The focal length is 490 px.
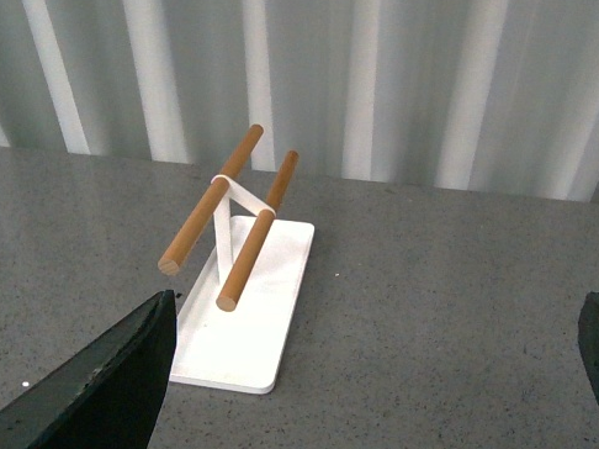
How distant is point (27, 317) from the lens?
0.50 m

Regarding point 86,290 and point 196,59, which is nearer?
point 86,290

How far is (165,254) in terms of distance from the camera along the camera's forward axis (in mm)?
363

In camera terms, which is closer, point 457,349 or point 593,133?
point 457,349

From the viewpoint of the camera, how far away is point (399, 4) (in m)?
0.59

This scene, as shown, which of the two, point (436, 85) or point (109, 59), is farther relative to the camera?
point (109, 59)

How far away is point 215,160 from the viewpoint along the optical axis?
0.78 m

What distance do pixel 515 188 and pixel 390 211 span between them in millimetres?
214

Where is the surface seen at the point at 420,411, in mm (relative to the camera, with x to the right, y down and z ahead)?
(101, 155, 408)

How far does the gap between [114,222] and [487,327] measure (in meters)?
0.46

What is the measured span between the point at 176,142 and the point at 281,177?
0.30 metres

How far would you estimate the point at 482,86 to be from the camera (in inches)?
24.65

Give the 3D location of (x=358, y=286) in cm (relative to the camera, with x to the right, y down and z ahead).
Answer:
(6.5, 6.8, 53.8)

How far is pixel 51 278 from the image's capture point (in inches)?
21.61

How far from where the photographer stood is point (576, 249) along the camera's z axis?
0.60 m

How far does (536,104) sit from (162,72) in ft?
1.72

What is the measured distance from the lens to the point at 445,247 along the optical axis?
1.977 feet
